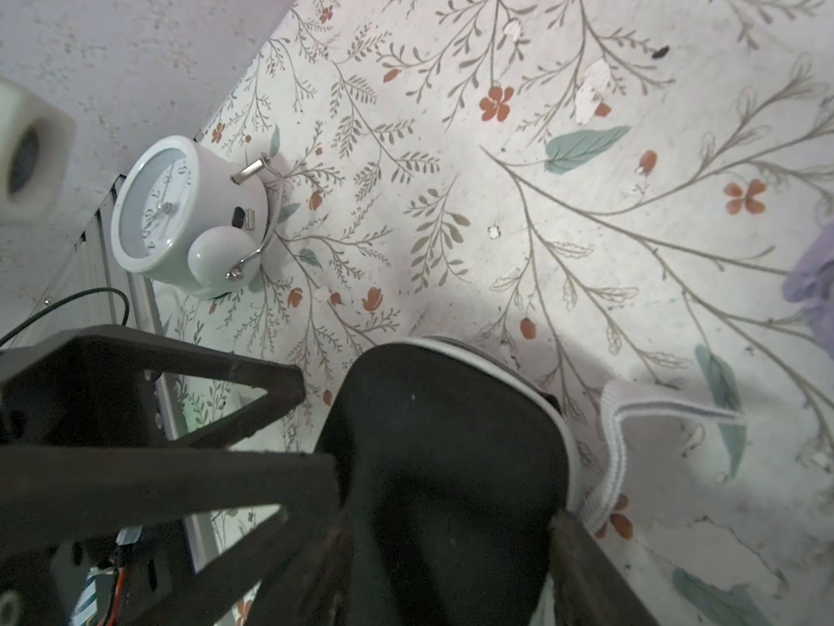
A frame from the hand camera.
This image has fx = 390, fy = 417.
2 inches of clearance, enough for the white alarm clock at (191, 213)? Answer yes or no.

No.

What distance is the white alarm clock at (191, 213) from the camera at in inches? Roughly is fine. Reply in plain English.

8 inches, roughly.

